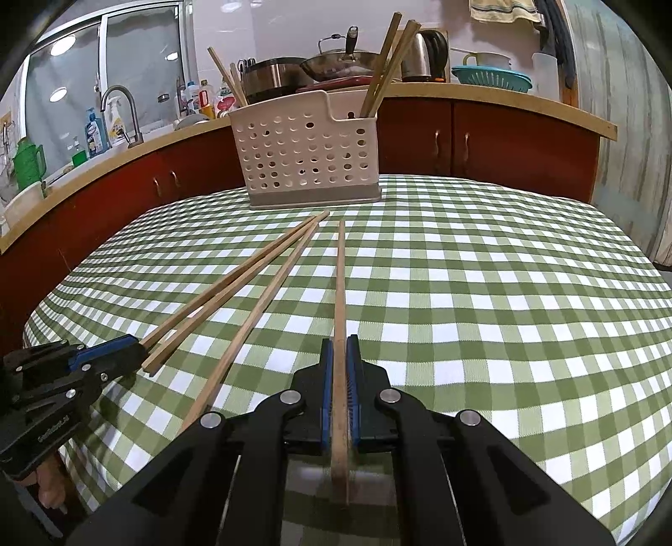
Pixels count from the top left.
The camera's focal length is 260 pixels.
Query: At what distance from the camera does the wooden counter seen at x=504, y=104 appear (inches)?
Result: 14.1
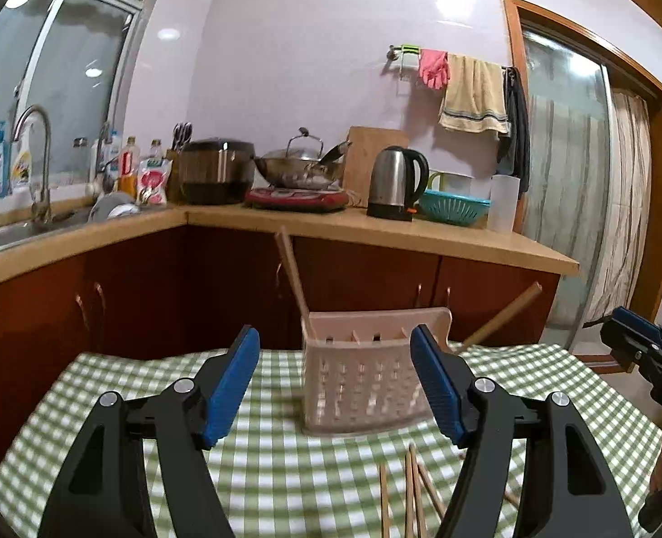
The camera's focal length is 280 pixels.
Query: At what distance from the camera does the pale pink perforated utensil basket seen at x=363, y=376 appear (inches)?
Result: 10.7
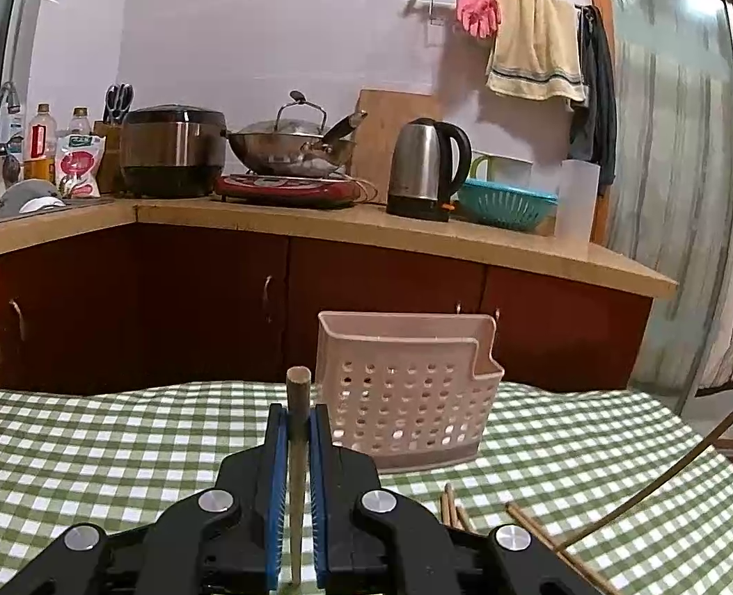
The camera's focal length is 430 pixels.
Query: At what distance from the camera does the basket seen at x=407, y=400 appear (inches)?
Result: 15.0
